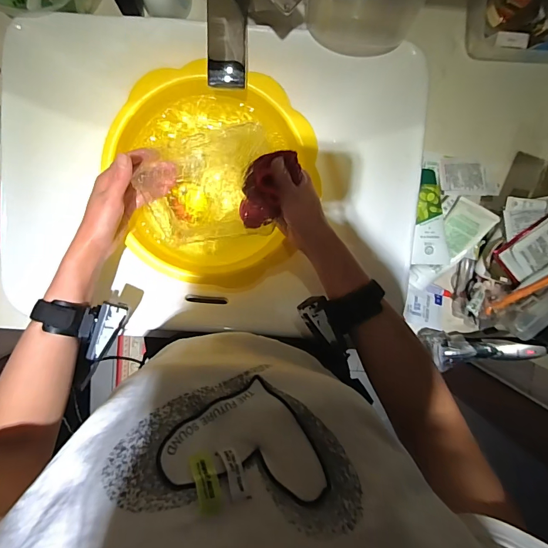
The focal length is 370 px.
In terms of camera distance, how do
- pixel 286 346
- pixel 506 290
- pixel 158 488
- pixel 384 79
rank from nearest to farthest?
pixel 158 488 → pixel 286 346 → pixel 384 79 → pixel 506 290

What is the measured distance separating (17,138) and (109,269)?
0.687 ft

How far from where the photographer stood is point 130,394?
0.918 ft

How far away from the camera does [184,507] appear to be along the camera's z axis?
22.3 cm

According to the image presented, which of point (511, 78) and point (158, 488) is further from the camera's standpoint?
point (511, 78)

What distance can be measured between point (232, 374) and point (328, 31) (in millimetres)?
425

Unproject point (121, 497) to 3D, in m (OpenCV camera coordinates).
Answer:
(-0.093, 0.135, 0.222)

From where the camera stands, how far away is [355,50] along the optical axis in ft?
1.538

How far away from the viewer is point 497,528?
0.900 ft

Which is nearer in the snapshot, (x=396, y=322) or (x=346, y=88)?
(x=396, y=322)

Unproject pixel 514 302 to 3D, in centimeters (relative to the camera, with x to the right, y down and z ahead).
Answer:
(33.6, 3.8, 54.7)

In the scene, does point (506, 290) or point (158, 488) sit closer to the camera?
point (158, 488)

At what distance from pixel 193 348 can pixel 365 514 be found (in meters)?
0.206

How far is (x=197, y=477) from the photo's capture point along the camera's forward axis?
0.234 m

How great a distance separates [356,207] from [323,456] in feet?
1.192

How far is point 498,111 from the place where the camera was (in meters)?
0.557

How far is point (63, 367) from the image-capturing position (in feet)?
1.274

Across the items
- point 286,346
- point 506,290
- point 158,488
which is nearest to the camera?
point 158,488

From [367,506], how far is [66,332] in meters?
0.333

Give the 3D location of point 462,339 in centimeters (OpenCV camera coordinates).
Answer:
(28.0, 9.6, 57.9)

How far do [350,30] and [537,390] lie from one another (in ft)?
1.974

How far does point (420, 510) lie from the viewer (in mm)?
250

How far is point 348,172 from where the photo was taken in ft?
1.787
